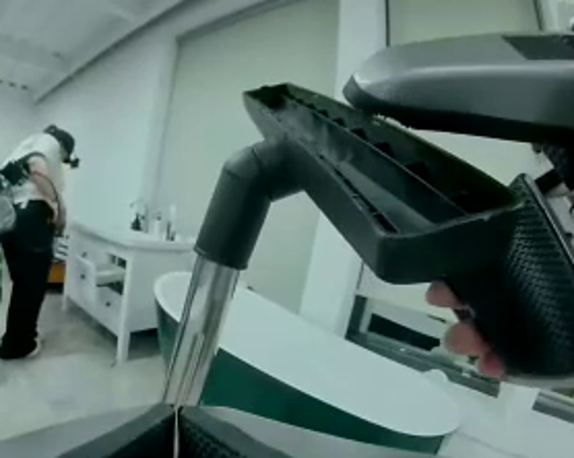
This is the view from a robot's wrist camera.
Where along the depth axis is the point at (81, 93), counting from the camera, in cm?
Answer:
310.7 centimeters
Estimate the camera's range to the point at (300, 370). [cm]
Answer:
129.7 centimeters
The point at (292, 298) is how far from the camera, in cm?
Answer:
180.1 centimeters
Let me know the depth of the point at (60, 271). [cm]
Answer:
231.8 centimeters
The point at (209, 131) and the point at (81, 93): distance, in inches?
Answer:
89.4 inches
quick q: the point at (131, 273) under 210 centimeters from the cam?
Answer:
yes
